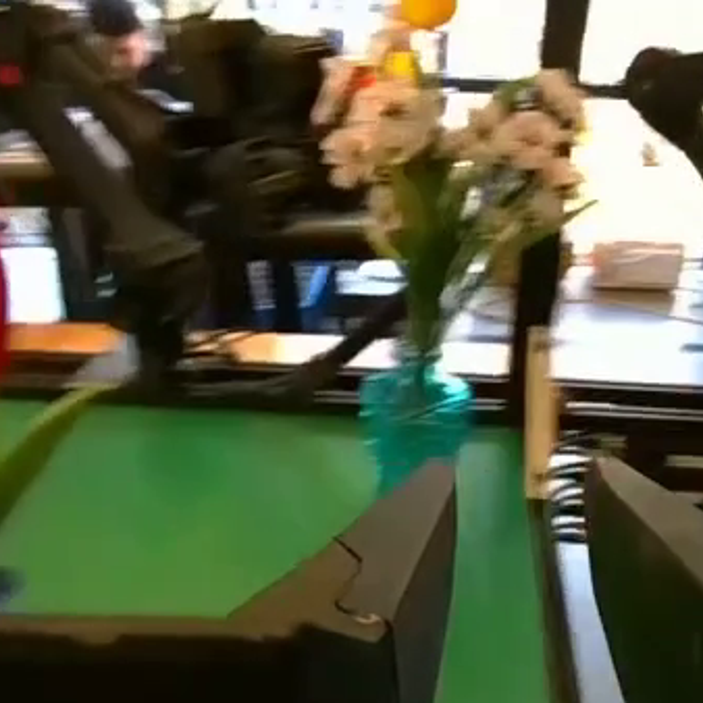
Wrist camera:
how far in front of the tool tip is the teal vase near (410, 417), along the approach
Answer in mm. Reply in plain English.
The along-axis distance from the fingertips to the teal vase near (410, 417) works out to 412 millimetres.
Is the gripper currently to the right of the teal vase near (410, 417), so that it must move left? Write 1 for yes and 0 for no.
1
